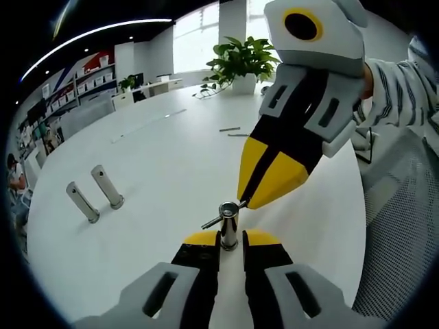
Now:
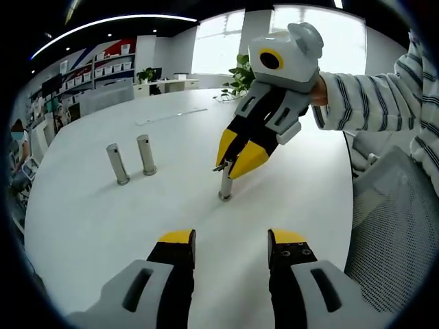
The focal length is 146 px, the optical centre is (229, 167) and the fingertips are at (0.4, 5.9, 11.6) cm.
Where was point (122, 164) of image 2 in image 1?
[87, 201]
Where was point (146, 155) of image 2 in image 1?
[106, 188]
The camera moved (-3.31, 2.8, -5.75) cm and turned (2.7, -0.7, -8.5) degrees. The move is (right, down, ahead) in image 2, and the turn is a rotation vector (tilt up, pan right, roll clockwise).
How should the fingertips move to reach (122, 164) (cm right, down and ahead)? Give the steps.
Same point in image 1: (87, 201)
Lens distortion: too large to triangulate
Depth: about 18.1 cm
Right of the camera: about -16.5 cm
Down from the camera: about -0.5 cm
From the fingertips = (right, down, depth) - fingertips = (-16.5, -0.5, 18.1) - (0.4, 5.9, 11.6) = (-16.9, -6.4, 6.5) cm
Would closing now pinch that exact spot? no
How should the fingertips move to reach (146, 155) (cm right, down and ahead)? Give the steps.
Same point in image 1: (106, 188)
Lens distortion: too large to triangulate
Depth: about 19.6 cm
Right of the camera: about -12.6 cm
Down from the camera: about -1.7 cm
From the fingertips = (right, down, depth) - fingertips = (-12.6, -1.7, 19.6) - (0.4, 5.9, 11.6) = (-13.0, -7.6, 8.0) cm
Would closing now pinch that exact spot? no
